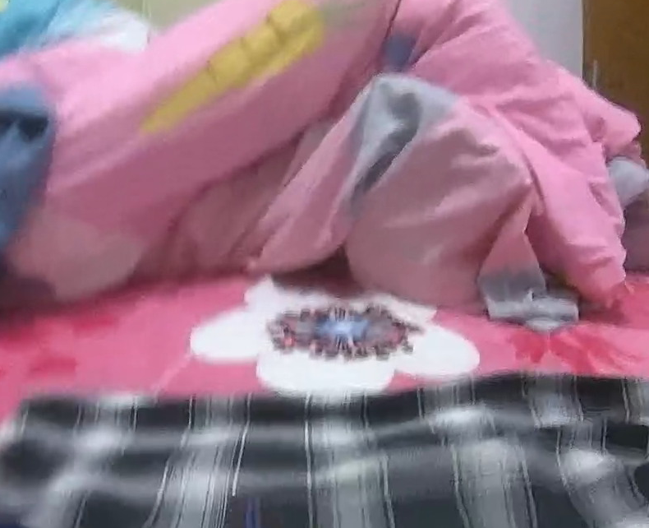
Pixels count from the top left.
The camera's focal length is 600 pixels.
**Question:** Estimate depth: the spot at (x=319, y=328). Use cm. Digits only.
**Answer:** 53.3

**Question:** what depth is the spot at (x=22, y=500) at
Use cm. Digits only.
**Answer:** 24.1

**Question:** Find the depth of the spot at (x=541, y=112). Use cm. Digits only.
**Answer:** 70.3

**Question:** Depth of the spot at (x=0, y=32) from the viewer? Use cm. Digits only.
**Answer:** 91.4

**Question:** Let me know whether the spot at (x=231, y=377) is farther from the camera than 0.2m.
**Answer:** Yes.

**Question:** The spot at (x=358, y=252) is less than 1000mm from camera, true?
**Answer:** Yes.

